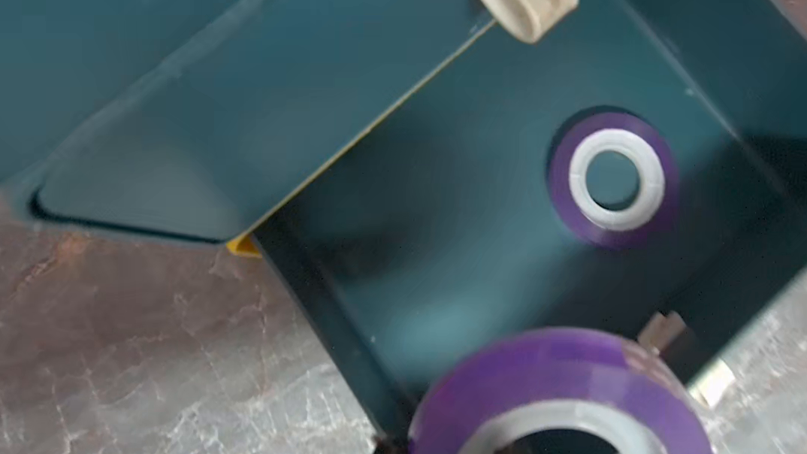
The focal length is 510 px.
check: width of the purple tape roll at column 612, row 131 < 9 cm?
Yes
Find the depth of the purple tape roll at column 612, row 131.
About 21.8 cm
